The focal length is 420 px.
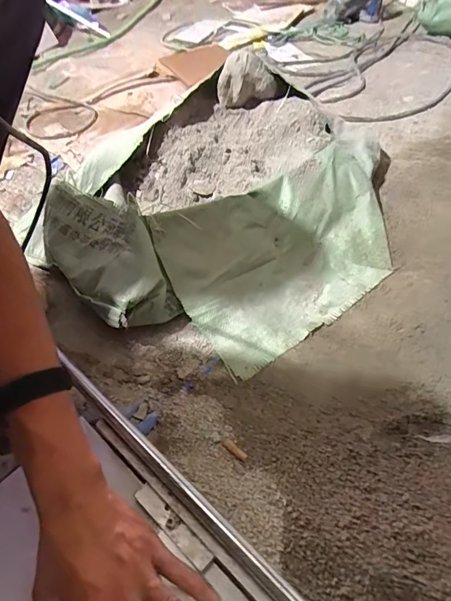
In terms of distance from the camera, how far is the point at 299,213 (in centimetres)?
68.1

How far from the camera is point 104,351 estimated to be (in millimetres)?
574

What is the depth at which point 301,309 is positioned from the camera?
607mm

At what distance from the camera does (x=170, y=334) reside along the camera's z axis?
0.583m

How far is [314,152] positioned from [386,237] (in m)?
0.199

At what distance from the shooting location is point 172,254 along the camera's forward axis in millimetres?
605

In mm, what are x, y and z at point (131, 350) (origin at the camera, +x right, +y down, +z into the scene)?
(-127, 68, 573)

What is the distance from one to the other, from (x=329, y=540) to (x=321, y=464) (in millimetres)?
81

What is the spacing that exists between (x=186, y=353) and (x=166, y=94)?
845 mm

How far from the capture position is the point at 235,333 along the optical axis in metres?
0.572

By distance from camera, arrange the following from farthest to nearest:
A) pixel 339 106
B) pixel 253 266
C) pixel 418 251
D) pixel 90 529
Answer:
pixel 339 106 > pixel 418 251 > pixel 253 266 > pixel 90 529

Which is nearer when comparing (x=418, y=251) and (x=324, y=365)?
(x=324, y=365)

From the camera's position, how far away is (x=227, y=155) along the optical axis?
0.782 meters

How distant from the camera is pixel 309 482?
43.8 centimetres

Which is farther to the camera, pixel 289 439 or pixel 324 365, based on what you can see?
pixel 324 365

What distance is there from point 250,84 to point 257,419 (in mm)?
651

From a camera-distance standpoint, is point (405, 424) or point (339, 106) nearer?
point (405, 424)

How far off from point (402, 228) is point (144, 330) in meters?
0.465

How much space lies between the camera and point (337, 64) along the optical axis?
4.264 ft

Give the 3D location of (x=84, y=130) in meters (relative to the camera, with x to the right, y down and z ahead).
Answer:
(-0.345, -0.416, 1.036)

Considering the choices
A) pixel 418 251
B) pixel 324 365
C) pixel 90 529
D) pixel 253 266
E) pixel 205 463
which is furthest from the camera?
pixel 418 251

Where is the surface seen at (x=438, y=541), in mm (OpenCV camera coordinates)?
(194, 219, 385)

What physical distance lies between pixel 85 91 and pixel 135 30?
500 millimetres
